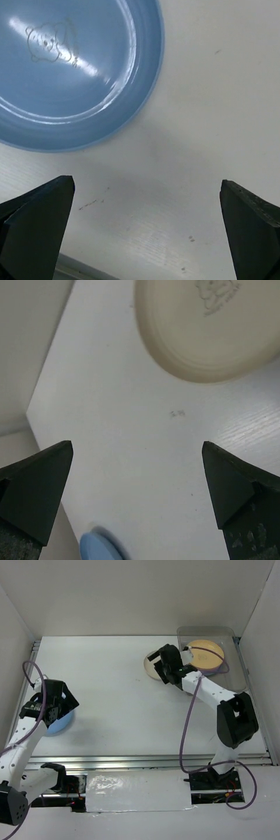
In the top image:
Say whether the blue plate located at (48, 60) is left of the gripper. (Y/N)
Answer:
Y
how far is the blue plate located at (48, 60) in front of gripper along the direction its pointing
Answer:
5.5 in
